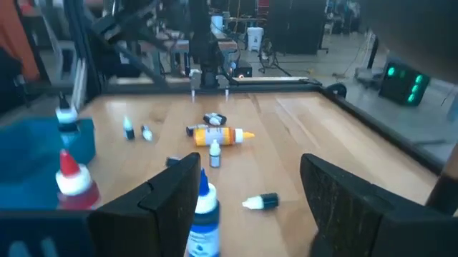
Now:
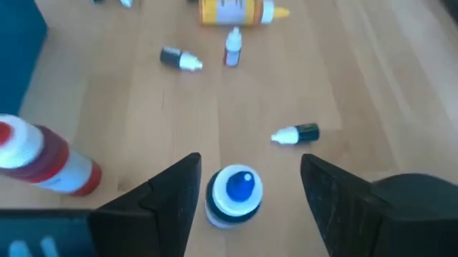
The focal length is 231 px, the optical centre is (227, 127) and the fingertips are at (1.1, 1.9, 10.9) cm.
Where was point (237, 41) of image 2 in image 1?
[216, 147]
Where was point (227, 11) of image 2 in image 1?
[211, 135]
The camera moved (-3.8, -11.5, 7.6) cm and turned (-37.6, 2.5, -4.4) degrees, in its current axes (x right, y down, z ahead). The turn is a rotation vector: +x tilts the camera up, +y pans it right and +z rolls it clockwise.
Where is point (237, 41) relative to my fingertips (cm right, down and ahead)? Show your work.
Same point in image 1: (216, 147)
Lens distortion: small
With the camera's turn undone = (216, 147) rotated by (37.6, -2.5, 4.4) degrees = (207, -23)
Parallax in y = -23 - 41 = -64 px
Pixels from centre = -23 - 127 = -150 px
Depth = (focal length * move down - pixels from centre * move ahead) / parallax = (231 * (-11.5) - (-150) * 7.6) / (-64) = (-2656.5 - (-1140)) / (-64) = -1516.5 / (-64) = 23.7 cm
Right of the camera = (x - centre x) * depth / focal length = (237 - 227) * 23.7 / 231 = 1.0 cm
Down from the camera = (y - centre y) * depth / focal length = (41 - 127) * 23.7 / 231 = -8.8 cm
Offset = (right, down, depth) - fingertips = (1.0, -8.8, 23.7) - (1.1, 1.9, 10.9) = (-0.1, -10.7, 12.8) cm
Between the fingers? no
